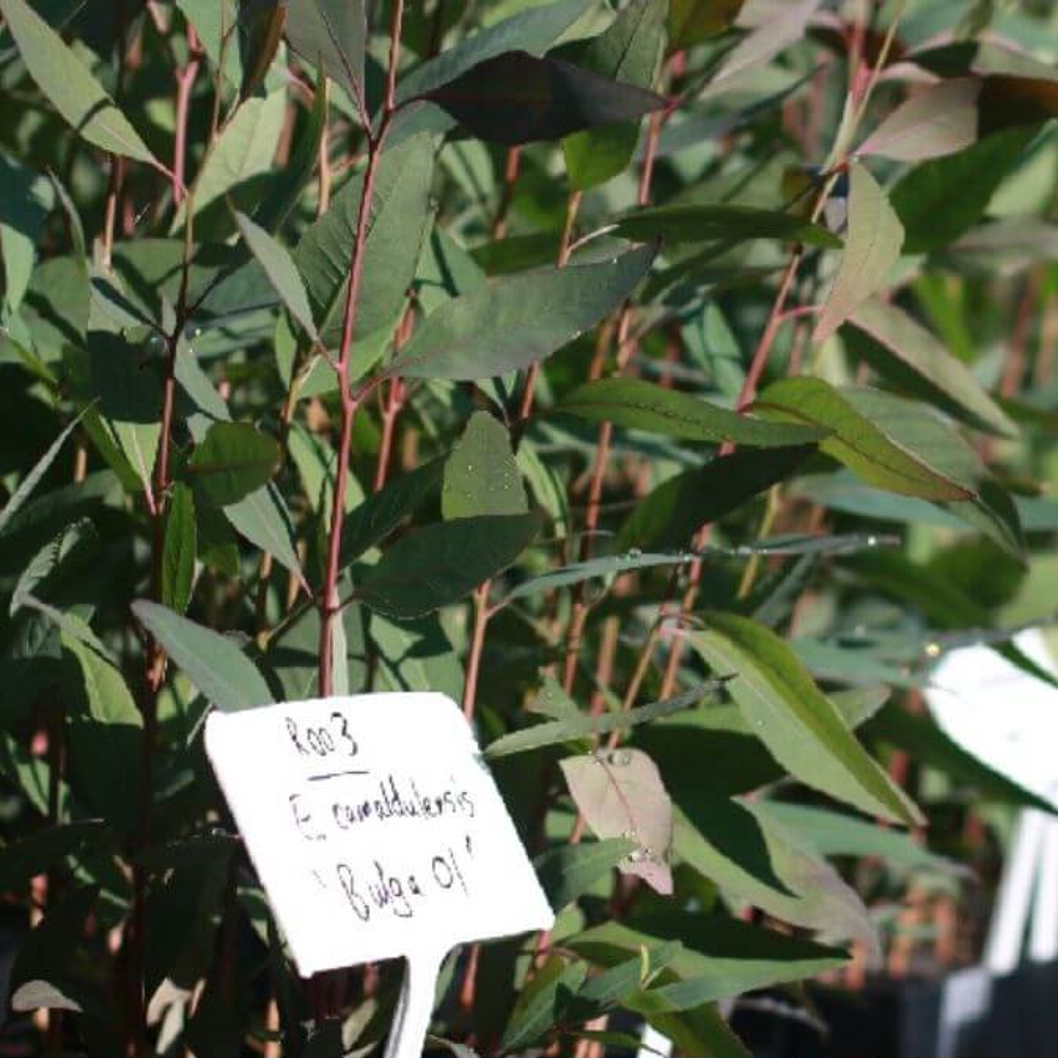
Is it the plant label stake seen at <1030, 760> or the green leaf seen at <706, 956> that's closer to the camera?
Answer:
the green leaf
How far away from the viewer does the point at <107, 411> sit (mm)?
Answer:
~779 mm
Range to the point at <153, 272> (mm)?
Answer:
~851 mm
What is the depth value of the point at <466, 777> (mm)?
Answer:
~767 mm
